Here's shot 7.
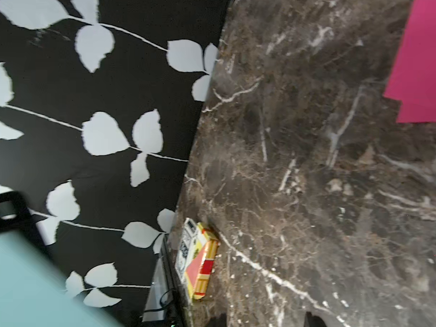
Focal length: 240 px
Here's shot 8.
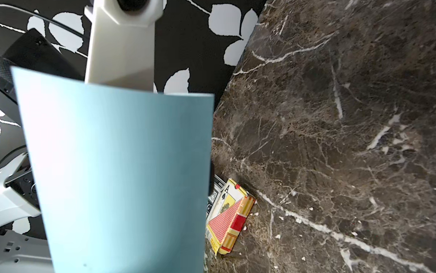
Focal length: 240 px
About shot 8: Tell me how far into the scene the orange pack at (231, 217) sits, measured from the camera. ~396 millimetres
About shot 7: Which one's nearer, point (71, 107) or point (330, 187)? point (330, 187)
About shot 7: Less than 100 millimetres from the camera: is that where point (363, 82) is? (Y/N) N
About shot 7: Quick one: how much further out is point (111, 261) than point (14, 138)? ~123 millimetres
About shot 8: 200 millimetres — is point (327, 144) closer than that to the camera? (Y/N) N
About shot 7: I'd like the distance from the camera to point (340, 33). ~236 millimetres
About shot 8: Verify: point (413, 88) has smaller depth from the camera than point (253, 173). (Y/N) Y
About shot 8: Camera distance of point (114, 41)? ~130 millimetres
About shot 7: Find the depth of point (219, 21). ~663 millimetres
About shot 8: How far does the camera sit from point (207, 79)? ~688 millimetres
